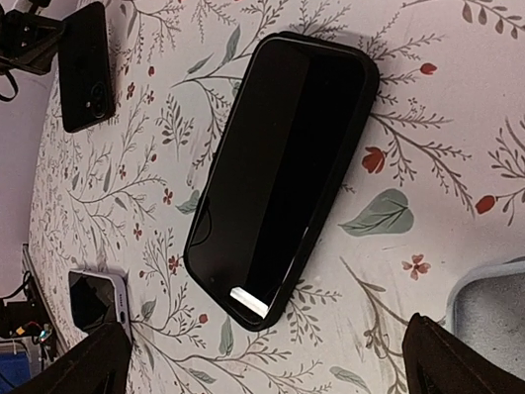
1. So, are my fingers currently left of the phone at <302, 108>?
yes
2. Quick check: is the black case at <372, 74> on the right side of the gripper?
yes
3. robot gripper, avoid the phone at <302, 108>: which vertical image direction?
down
